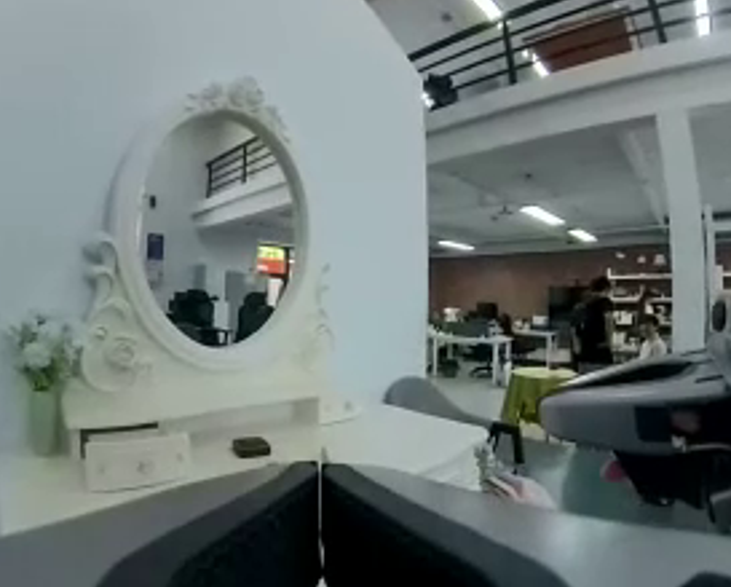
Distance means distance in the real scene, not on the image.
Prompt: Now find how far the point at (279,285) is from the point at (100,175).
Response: About 20.8 in apart.

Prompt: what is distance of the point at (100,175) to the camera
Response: Close to 28.2 in.

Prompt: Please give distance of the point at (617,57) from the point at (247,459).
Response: The distance is about 138.7 in.

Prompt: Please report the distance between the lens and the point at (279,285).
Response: 42.4 in.

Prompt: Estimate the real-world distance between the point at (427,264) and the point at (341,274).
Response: I get 20.2 in.

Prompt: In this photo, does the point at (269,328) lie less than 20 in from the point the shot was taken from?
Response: no

